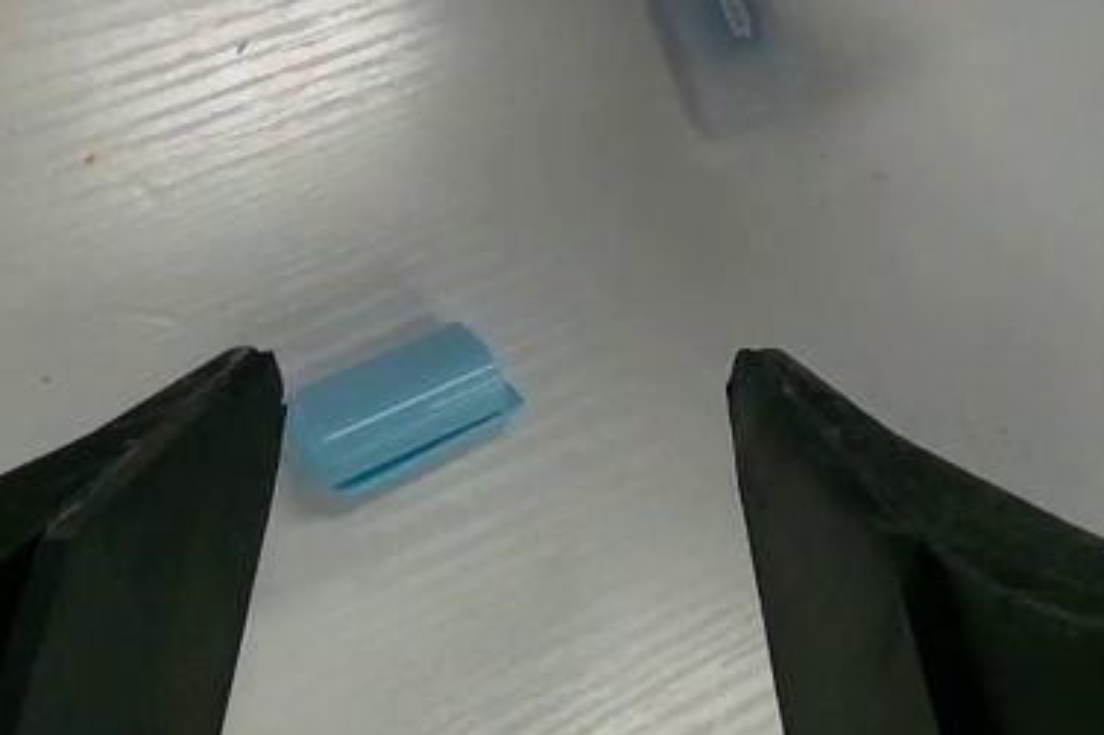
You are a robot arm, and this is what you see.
the blue cap seen at column 379, row 420 measured length: 4.1 cm
the blue cap seen at column 379, row 420 span across: 2.2 cm
the blue cap seen at column 379, row 420 range from camera: 20.9 cm
